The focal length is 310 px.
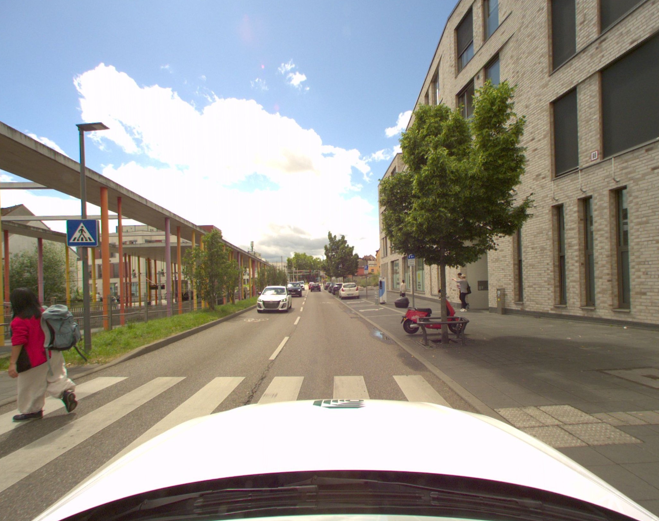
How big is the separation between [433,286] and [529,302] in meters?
9.28

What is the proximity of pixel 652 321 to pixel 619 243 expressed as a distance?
7.17ft

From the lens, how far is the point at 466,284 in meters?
13.9

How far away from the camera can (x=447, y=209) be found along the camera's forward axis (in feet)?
23.6

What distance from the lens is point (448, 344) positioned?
7.11m

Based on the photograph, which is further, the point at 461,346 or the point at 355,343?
the point at 355,343

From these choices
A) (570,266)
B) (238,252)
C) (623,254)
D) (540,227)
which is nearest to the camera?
(623,254)

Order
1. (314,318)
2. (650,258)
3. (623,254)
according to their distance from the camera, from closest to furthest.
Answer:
1. (650,258)
2. (623,254)
3. (314,318)

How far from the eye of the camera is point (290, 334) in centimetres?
964

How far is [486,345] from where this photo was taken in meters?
6.79

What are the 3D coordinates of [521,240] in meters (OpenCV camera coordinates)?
(7.14, -0.71, 11.50)

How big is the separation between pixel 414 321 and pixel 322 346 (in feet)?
9.93

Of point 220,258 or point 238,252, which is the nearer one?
point 220,258

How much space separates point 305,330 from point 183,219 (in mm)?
15930

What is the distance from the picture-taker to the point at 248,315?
15.4m

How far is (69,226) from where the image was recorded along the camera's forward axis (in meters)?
6.98

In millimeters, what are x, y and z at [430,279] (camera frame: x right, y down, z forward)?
(6778, 1279, 20705)

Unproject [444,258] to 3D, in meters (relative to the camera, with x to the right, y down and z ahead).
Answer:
(2.82, -0.03, 7.58)

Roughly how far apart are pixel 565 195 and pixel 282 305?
43.0 ft

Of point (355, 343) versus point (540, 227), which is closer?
point (355, 343)

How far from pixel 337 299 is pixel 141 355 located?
21.8 meters

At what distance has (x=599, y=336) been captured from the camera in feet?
23.3

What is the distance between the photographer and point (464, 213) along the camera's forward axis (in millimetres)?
7742
